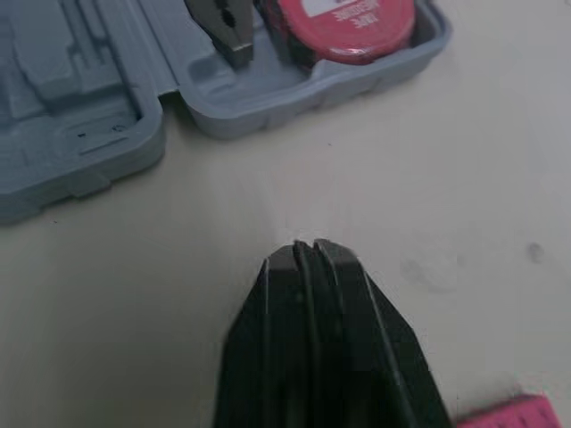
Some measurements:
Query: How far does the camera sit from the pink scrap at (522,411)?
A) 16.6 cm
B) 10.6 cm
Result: B
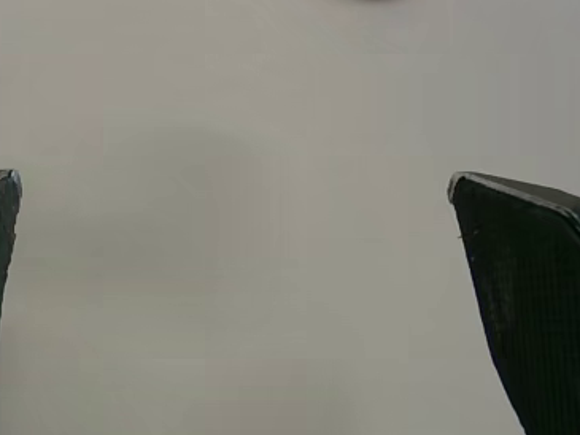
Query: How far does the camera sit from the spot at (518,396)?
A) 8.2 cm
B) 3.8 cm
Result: A
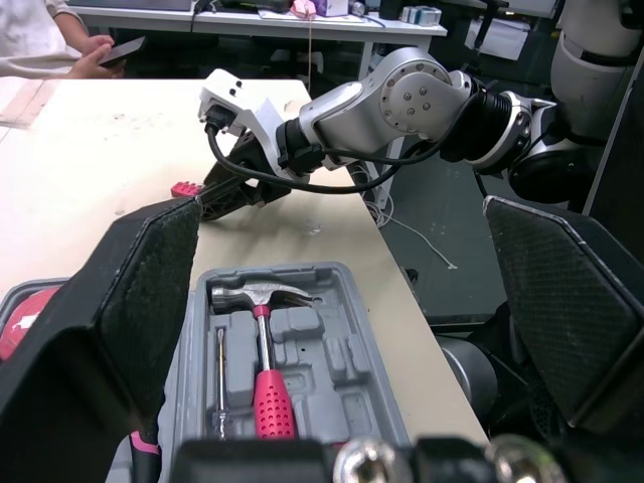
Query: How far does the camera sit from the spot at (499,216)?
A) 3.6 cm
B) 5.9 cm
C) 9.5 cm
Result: C
